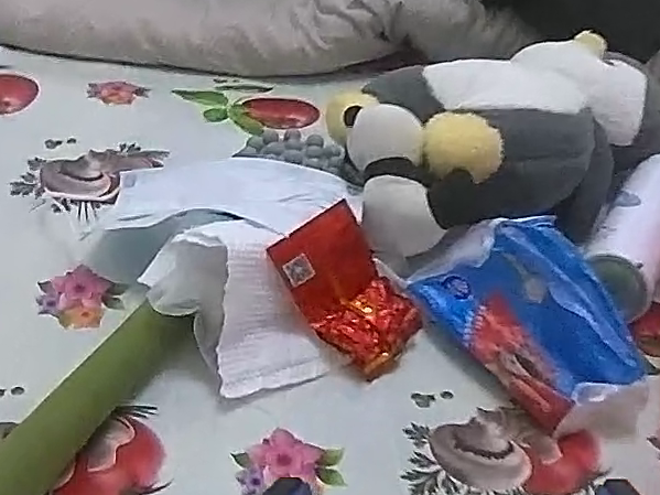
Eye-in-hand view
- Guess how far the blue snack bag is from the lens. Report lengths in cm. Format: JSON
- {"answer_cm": 51.8}
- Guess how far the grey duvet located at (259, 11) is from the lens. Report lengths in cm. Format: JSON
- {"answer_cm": 74.1}
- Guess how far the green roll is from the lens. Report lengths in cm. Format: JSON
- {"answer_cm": 36.7}
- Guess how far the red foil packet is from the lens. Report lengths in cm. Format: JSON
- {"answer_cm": 48.7}
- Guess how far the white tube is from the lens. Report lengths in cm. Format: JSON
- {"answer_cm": 58.8}
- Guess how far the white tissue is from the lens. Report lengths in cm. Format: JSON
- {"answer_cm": 45.1}
